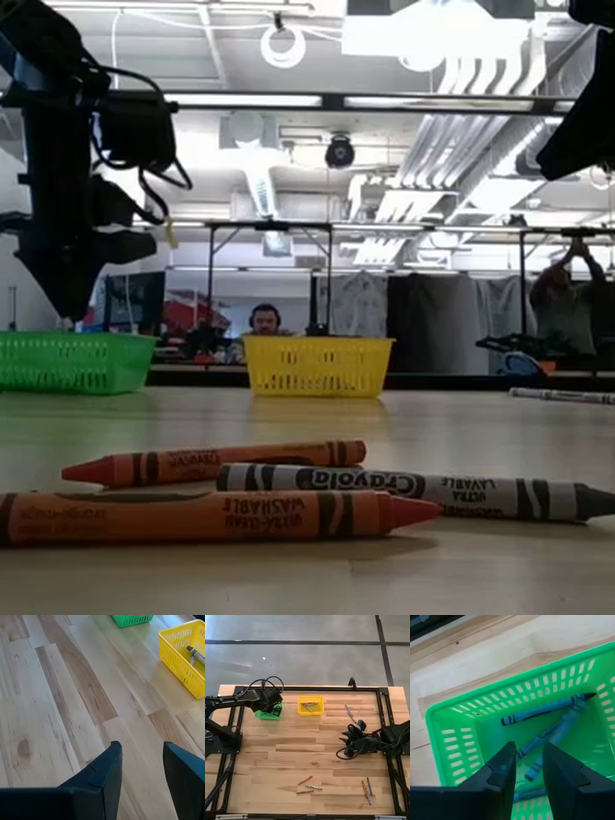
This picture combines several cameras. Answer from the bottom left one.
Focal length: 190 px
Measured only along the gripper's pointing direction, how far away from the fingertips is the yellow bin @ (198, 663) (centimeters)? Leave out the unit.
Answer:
30.8
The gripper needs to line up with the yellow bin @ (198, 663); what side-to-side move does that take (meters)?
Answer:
0.139 to the right
